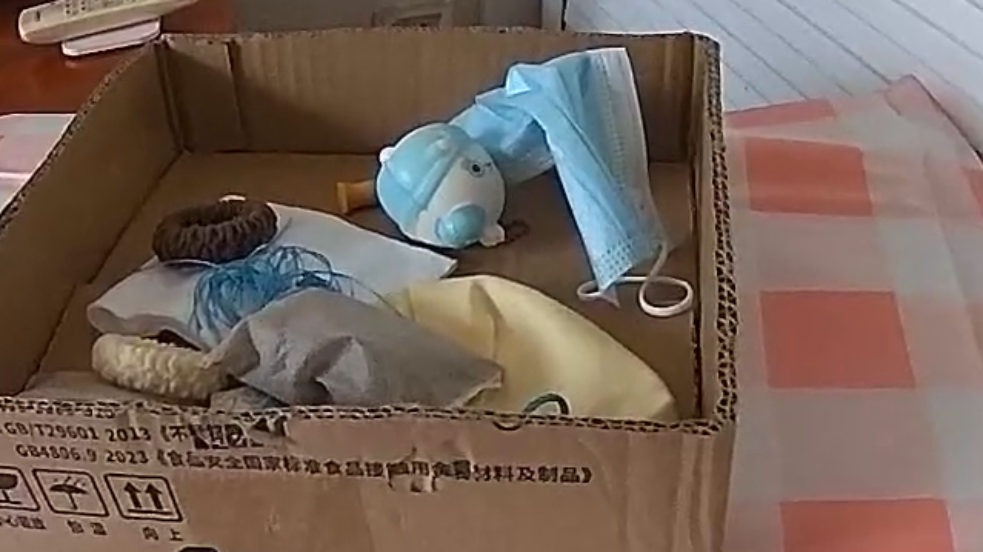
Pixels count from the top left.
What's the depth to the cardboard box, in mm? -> 305 mm
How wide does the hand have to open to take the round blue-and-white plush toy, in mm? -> 50 mm
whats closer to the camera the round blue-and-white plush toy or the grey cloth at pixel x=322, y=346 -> the grey cloth
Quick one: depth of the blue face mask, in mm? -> 416 mm
